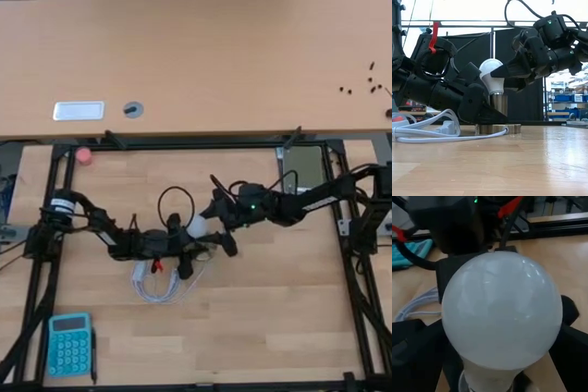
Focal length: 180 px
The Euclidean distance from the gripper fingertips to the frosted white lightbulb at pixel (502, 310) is 4.3 centimeters.
